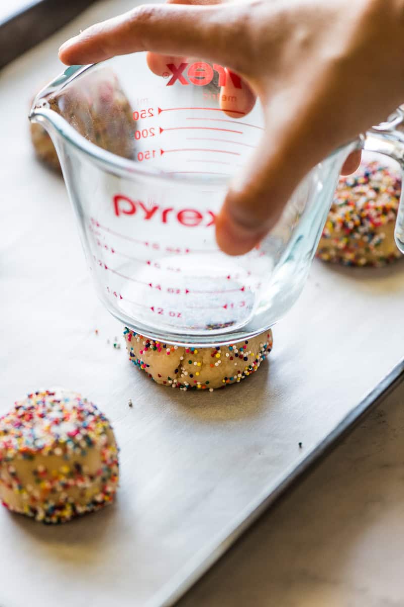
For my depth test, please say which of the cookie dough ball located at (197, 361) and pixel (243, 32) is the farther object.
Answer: cookie dough ball located at (197, 361)
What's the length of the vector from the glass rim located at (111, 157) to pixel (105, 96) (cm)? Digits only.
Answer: 6.3
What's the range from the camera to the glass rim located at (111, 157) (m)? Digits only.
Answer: 0.348
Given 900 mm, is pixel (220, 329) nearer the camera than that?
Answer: yes
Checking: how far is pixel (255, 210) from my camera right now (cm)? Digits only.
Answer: 31.3
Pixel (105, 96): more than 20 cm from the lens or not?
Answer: yes
